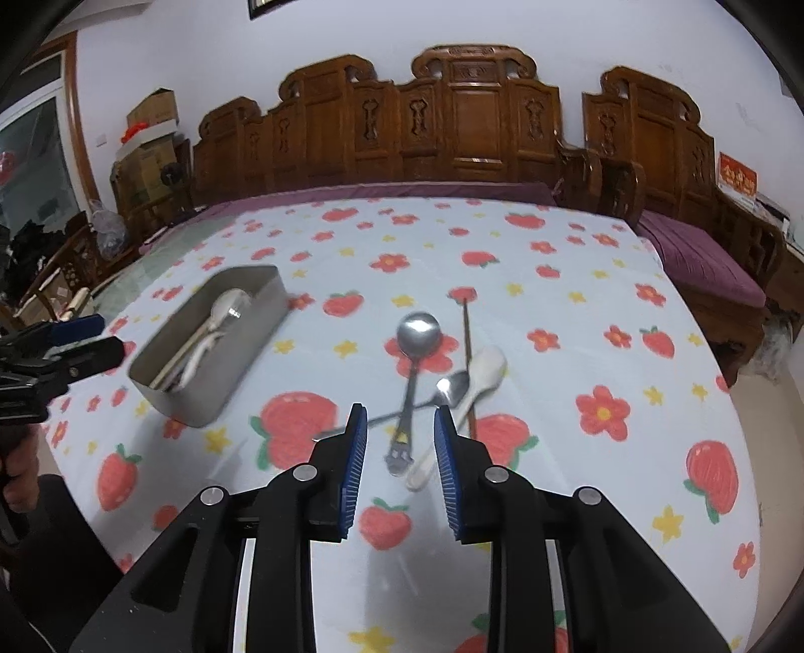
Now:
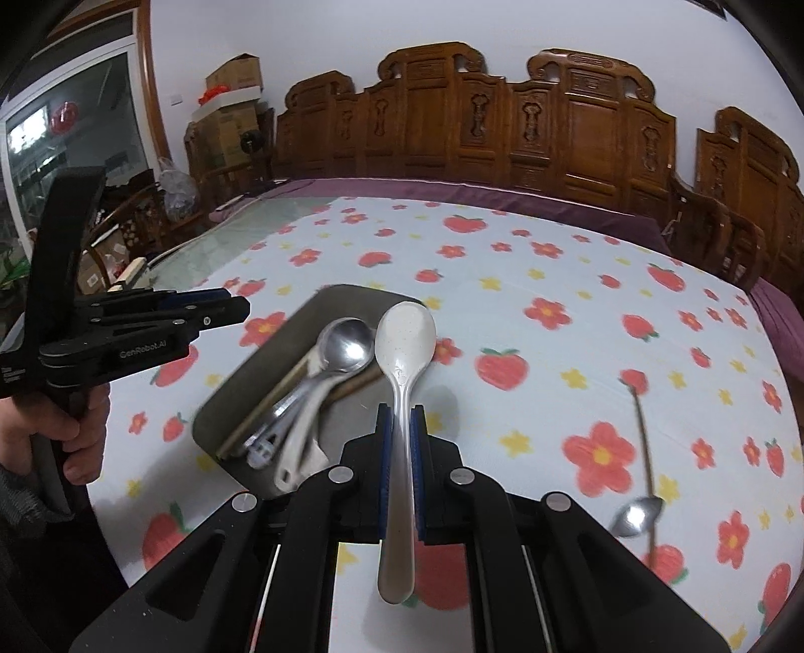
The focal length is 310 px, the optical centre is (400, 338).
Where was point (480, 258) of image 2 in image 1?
[344, 236]
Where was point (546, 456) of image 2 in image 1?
[370, 354]
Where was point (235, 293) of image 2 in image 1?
[161, 299]
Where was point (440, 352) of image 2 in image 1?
[298, 303]
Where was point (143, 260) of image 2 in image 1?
[87, 290]
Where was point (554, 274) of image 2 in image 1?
[405, 235]
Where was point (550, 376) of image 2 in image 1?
[381, 302]
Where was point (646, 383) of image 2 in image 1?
[476, 294]
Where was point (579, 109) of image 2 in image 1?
[462, 97]
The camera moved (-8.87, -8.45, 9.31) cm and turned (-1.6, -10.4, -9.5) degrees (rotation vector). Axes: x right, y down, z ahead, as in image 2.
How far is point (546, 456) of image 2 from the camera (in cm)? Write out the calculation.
Match in image 1: (370, 354)
Lens distortion: too large to triangulate
Depth ≈ 20.8 cm
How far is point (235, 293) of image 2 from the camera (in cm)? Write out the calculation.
Match in image 1: (161, 299)
Lens distortion: too large to triangulate
Depth ≈ 44.0 cm
